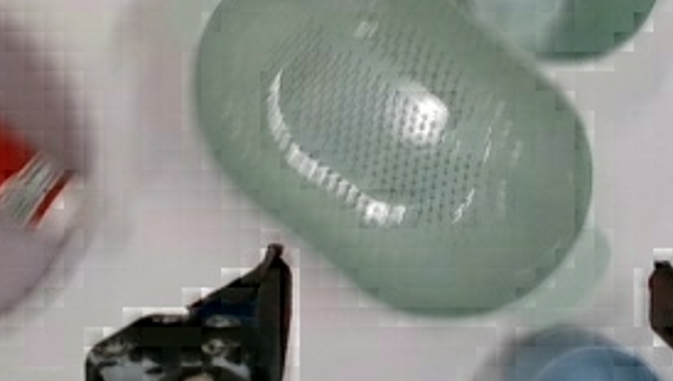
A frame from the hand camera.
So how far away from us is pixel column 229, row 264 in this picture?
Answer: 20.2 inches
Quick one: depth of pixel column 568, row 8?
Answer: 18.9 inches
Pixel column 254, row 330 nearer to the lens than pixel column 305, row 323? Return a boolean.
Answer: True
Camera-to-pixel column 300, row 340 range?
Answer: 20.4 inches
